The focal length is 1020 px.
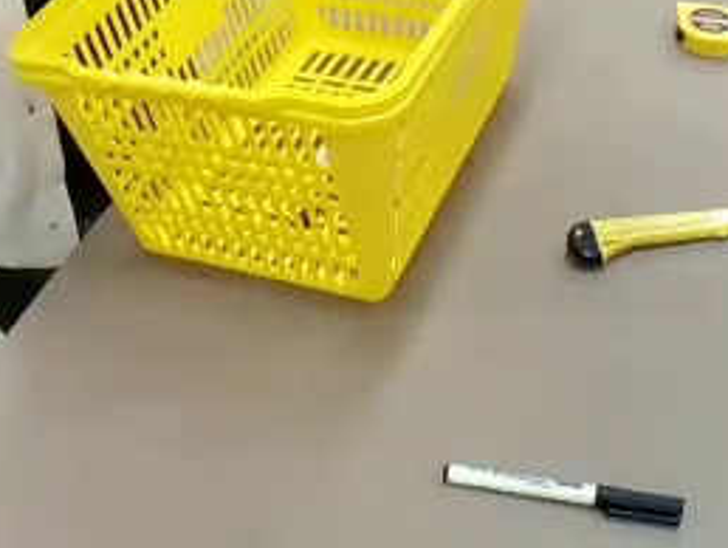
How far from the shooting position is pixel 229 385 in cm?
63.8

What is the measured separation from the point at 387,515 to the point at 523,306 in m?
0.176

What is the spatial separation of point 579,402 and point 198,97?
0.284m

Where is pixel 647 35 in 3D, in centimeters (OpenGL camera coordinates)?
(24.3, 21.8, -86.6)

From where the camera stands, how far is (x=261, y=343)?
0.659 metres

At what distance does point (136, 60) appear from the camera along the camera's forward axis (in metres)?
0.694

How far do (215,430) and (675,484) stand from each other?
0.911 ft

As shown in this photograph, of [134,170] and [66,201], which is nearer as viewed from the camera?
[134,170]

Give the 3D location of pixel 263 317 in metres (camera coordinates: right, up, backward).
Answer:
(-0.067, -0.028, -0.674)

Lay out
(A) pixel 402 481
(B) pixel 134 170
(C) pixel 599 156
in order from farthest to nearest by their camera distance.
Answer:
(C) pixel 599 156 → (B) pixel 134 170 → (A) pixel 402 481

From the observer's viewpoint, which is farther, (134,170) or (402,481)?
(134,170)

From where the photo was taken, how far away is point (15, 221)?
79.9cm

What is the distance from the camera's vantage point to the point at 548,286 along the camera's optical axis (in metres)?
0.668

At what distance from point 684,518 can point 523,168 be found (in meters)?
0.310

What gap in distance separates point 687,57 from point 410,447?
0.457 metres

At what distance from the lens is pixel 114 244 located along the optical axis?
29.17 inches

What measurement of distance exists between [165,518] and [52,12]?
31.9 cm

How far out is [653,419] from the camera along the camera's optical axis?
0.585 meters

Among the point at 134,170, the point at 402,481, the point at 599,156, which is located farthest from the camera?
the point at 599,156

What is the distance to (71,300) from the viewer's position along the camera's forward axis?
0.708 metres

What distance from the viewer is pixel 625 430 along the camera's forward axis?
1.907 feet

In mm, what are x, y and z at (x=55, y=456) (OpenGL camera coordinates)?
(-196, -108, -616)
